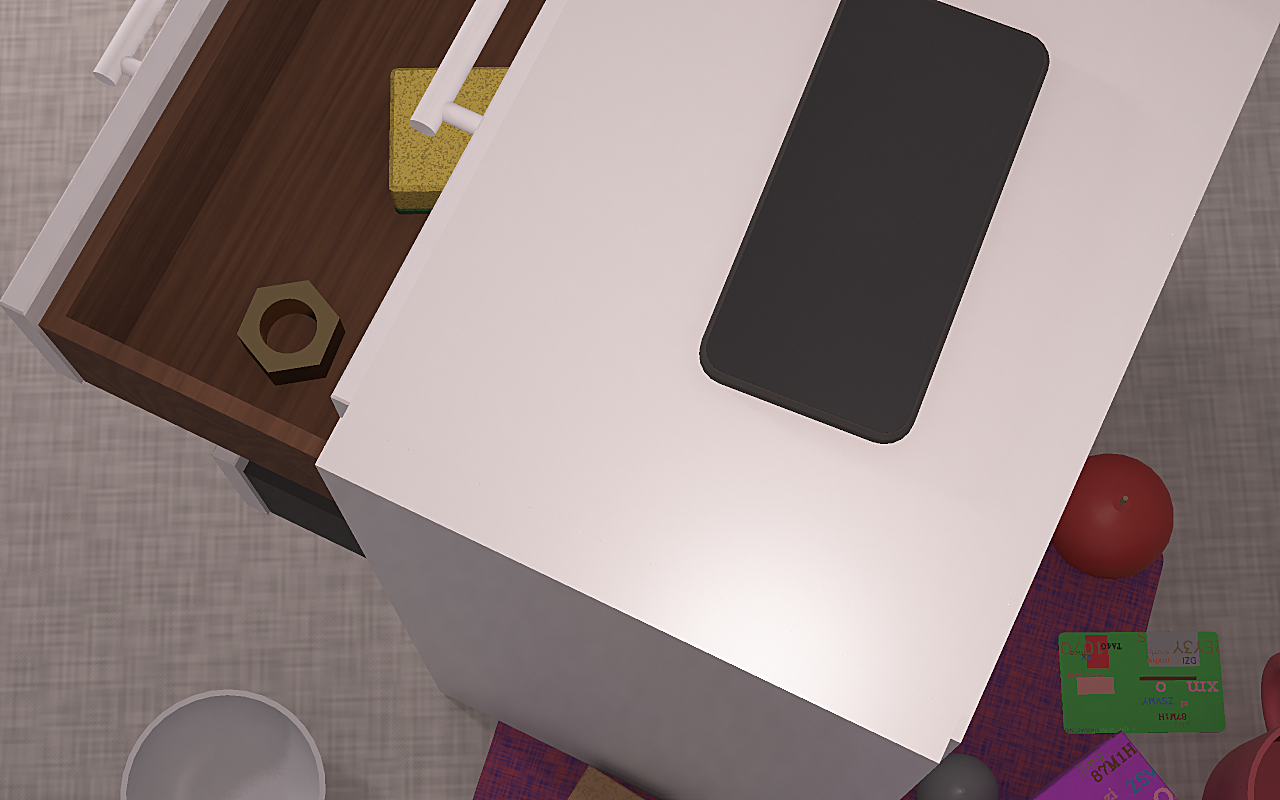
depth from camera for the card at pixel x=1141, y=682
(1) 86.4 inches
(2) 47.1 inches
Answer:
(2) 47.1 inches
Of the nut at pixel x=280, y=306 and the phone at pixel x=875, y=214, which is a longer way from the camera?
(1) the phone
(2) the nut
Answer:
(2) the nut
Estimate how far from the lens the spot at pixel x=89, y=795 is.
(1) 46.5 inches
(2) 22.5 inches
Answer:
(1) 46.5 inches
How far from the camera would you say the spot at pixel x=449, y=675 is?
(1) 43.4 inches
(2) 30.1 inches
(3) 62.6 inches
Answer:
(1) 43.4 inches
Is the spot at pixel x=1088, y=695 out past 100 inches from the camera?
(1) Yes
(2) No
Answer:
(2) No
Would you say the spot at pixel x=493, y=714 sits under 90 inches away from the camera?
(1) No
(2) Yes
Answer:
(2) Yes
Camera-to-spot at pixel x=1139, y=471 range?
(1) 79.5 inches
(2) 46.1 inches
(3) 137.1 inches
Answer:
(2) 46.1 inches
